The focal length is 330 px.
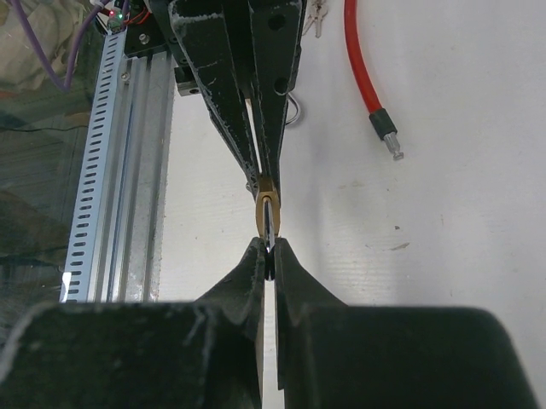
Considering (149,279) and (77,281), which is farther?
(77,281)

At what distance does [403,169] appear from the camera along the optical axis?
29.5 cm

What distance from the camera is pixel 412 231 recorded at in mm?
279

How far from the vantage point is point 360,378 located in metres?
0.03

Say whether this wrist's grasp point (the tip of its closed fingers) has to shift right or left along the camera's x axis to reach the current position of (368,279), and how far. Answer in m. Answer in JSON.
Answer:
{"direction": "right", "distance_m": 0.080}

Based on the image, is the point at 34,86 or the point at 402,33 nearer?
the point at 402,33

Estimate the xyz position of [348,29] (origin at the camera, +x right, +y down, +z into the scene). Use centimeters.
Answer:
(7.8, -18.6, 34.4)

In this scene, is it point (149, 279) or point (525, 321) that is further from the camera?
point (149, 279)

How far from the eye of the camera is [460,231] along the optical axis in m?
0.27

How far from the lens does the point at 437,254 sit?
0.27m

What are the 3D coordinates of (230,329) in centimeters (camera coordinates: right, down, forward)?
(-0.6, 1.6, 4.3)

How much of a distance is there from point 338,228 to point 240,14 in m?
0.20

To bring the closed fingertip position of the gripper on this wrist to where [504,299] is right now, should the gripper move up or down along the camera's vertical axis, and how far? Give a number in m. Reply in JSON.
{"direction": "down", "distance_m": 0.052}

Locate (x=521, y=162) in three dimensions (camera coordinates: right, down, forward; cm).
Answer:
(20.3, -3.7, 27.0)

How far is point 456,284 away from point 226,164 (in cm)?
23.9

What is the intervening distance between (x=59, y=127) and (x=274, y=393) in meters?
0.69

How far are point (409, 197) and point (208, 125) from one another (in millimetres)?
225

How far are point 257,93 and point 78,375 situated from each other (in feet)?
0.52

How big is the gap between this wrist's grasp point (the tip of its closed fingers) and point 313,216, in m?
0.16

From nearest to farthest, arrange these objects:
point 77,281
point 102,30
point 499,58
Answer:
point 499,58
point 77,281
point 102,30

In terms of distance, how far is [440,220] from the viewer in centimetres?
27.5

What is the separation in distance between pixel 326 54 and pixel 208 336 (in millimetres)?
372

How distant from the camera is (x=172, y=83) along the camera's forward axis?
0.41 metres

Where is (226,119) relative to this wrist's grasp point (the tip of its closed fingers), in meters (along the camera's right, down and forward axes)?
(-0.023, -0.063, 0.022)

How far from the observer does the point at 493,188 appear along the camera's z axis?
27.0 cm

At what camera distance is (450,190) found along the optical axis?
27.9cm

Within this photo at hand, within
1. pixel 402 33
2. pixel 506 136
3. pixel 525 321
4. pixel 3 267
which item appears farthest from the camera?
pixel 3 267
